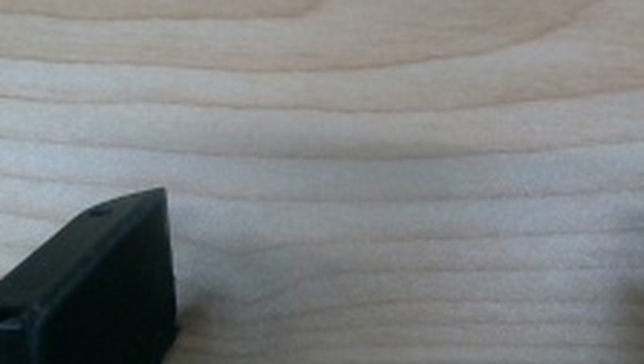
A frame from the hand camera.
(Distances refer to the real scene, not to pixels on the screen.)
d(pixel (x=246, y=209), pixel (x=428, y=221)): 32 mm
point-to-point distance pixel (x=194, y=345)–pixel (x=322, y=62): 60 mm
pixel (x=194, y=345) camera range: 101 mm
